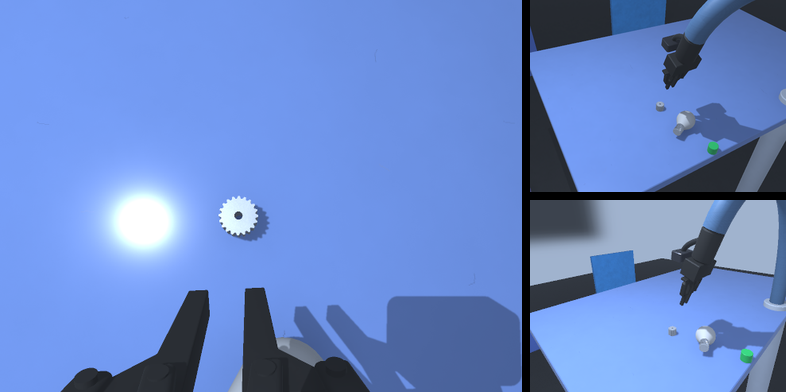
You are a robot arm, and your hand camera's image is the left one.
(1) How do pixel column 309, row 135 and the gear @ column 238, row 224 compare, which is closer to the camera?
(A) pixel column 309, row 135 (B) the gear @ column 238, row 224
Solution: (B)
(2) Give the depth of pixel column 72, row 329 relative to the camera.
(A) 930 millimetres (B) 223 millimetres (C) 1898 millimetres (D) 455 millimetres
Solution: (B)
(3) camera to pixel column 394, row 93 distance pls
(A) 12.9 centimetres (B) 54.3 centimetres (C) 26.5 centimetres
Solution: (C)
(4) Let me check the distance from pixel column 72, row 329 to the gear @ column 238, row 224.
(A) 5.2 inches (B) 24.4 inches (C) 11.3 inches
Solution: (A)
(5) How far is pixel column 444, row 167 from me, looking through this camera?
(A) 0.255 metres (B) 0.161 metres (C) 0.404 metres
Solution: (A)
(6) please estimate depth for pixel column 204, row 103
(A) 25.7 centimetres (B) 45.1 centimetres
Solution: (A)
